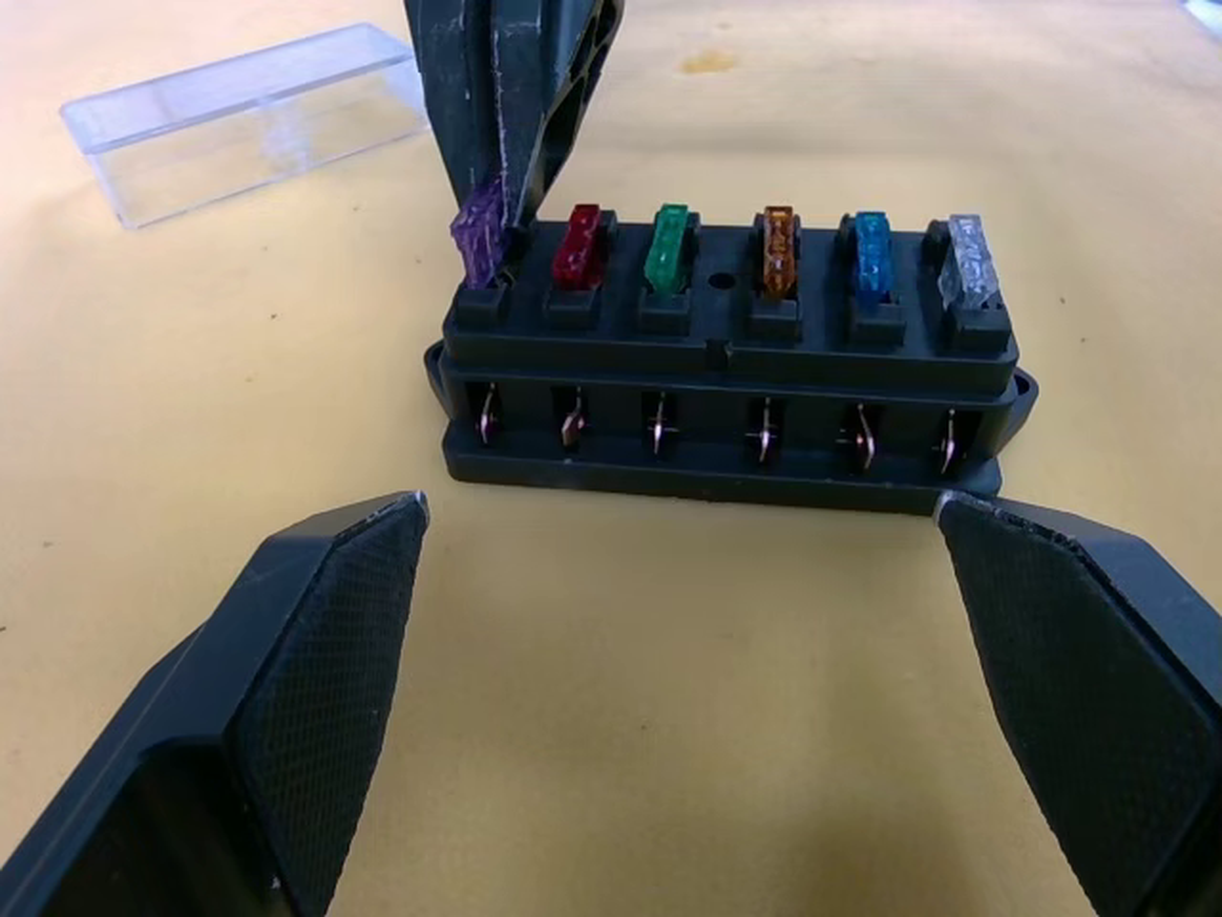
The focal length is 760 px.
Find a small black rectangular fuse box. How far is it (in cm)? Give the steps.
Position in the image: (770, 362)
Endpoints: (438, 343), (1016, 367)
Apparent size = sqrt((1016 - 438)^2 + (367 - 343)^2) = 578 px
True size: about 9.1 cm
Distance from the camera = focal length * true size / apparent size = 760 * 9.1 / 578 = 12.0 cm
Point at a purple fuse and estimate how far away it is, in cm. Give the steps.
Position in the image: (478, 230)
Endpoints: (477, 188), (477, 287)
Apparent size = 287 - 188 = 99 px
True size: about 1.6 cm
Distance from the camera = focal length * true size / apparent size = 760 * 1.6 / 99 = 12.3 cm
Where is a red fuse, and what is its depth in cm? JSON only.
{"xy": [579, 258], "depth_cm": 12.6}
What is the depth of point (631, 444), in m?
0.134
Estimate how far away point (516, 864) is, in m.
0.096
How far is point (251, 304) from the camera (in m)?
0.177
